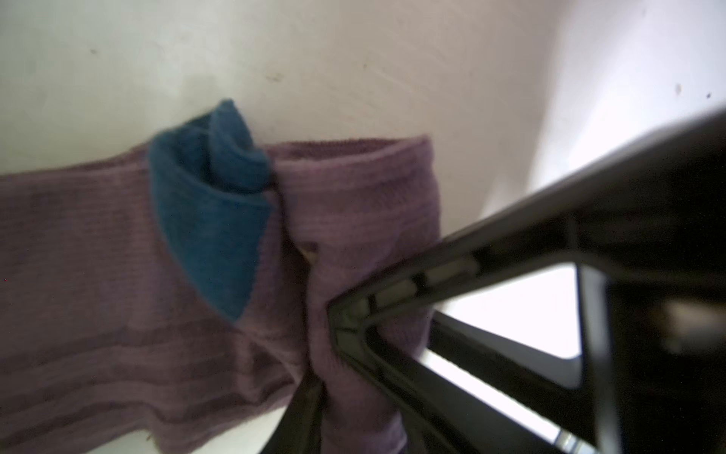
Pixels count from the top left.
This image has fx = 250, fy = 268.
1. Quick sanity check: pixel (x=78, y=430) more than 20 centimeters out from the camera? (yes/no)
No.
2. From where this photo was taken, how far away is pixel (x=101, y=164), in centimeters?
7 centimeters.
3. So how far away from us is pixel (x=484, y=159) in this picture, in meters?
0.10 meters.
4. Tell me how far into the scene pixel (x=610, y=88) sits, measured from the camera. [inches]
4 inches.
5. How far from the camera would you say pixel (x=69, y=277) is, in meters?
0.07 meters.
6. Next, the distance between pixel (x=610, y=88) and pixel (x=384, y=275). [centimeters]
13 centimeters.
